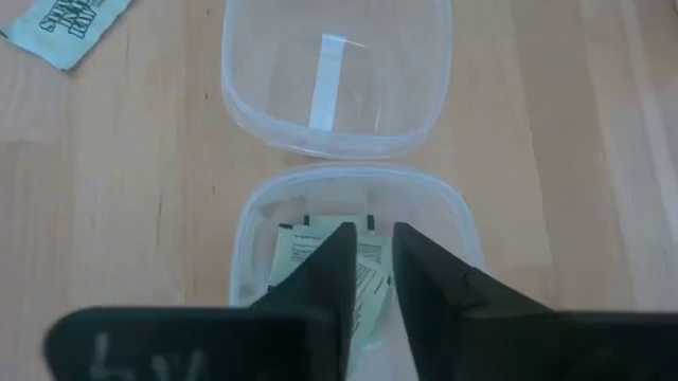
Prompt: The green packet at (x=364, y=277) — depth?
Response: 0.159 metres

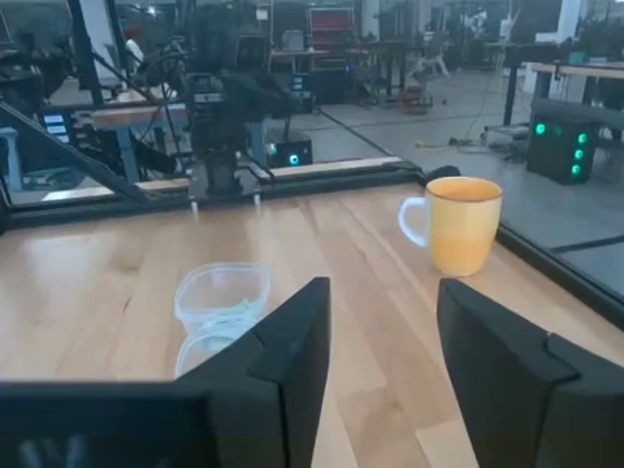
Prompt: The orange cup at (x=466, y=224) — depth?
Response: 0.465 metres

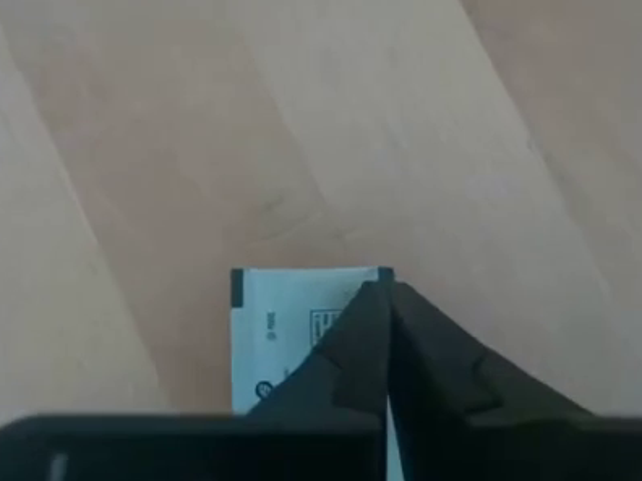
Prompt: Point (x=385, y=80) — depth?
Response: 0.107 metres

